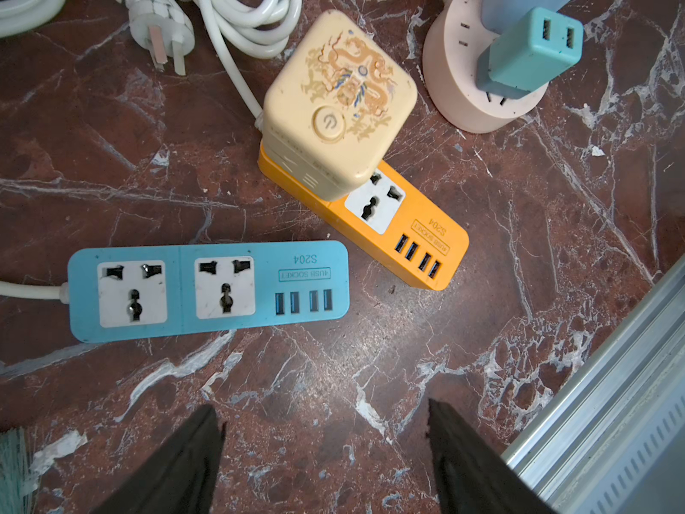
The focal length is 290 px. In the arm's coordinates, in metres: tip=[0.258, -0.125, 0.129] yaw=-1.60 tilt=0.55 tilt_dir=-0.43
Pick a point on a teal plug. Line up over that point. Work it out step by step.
Teal plug: pixel (537, 49)
Going straight down, the gripper lands at: (285, 335)
Gap right in the picture ≈ 0.143 m
Gap up in the picture ≈ 0.170 m
Picture right, in the arm's axes = (cos(yaw), sin(yaw)) = (cos(-1.60), sin(-1.60)) = (-0.029, -1.000)
Picture up, in the arm's axes = (-sin(yaw), cos(yaw)) = (1.000, -0.029)
Move = gap right · picture right + gap up · picture up = 0.143 · (-0.029, -1.000) + 0.170 · (1.000, -0.029) = (0.166, -0.148) m
New position = tip + move = (0.258, -0.125) + (0.166, -0.148) = (0.424, -0.273) m
Length of the move = √(0.166² + (-0.148)²) = 0.222 m
Lined up before the move (within 0.02 m)? 0.222 ≥ 0.02, so no
